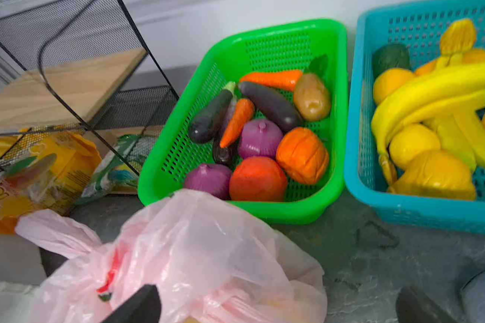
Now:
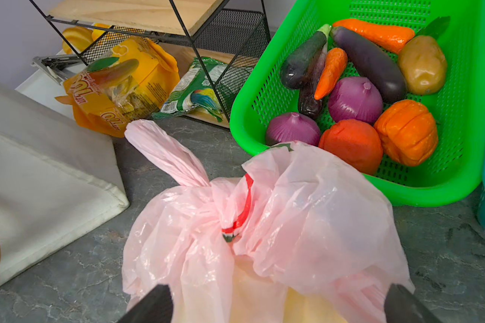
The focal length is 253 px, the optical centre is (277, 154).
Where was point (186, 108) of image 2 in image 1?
[105, 187]
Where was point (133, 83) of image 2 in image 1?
[52, 176]
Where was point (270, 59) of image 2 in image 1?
[175, 123]
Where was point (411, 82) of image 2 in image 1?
[304, 113]
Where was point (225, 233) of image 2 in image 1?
[100, 292]
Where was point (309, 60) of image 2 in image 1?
[213, 115]
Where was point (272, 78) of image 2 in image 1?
[182, 139]
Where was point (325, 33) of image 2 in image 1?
[230, 89]
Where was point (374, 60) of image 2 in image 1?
[270, 102]
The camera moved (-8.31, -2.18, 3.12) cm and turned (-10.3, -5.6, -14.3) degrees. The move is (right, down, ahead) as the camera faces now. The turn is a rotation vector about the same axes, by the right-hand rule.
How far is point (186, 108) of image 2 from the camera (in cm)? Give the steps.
Same point in image 1: (105, 187)
Lens distortion: small
Without the rotation = (105, 187) rotated by (10.3, 5.6, 14.3) degrees = (141, 103)
Shift in x = 141 - 186 = -45 px
Pixels from centre = 141 - 277 = -136 px
Depth = (focal length * move right - pixels from centre * move ahead) / shift = (253 * (-8.31) - (-136) * 3.12) / (-45) = (-2102.43 - (-424.32)) / (-45) = -1678.11 / (-45) = 37.3 cm
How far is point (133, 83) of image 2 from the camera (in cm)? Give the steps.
Same point in image 1: (52, 176)
Lens distortion: small
Without the rotation = (52, 176) rotated by (10.3, 5.6, 14.3) degrees = (96, 81)
Shift in x = 96 - 133 = -37 px
Pixels from centre = 96 - 277 = -181 px
Depth = (focal length * move right - pixels from centre * move ahead) / shift = (253 * (-8.31) - (-181) * 3.12) / (-37) = (-2102.43 - (-564.72)) / (-37) = -1537.71 / (-37) = 41.6 cm
